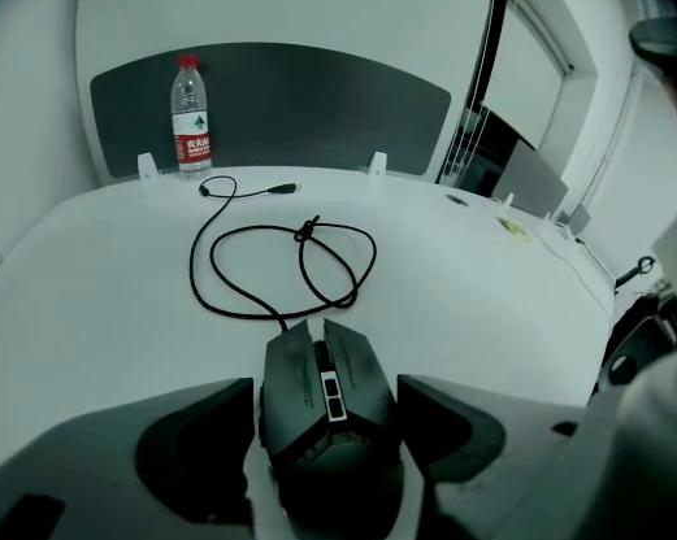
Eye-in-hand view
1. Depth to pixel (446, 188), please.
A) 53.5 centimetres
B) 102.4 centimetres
A) 53.5 centimetres
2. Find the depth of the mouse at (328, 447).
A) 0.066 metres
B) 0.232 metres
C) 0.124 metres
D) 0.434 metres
A) 0.066 metres
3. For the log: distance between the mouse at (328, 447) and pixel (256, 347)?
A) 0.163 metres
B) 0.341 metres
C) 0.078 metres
C) 0.078 metres
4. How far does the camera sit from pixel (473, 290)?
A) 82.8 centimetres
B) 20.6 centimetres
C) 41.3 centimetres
B) 20.6 centimetres
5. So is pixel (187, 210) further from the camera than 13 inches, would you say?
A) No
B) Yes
A) No
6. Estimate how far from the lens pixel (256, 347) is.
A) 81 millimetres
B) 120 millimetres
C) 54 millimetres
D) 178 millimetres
B) 120 millimetres
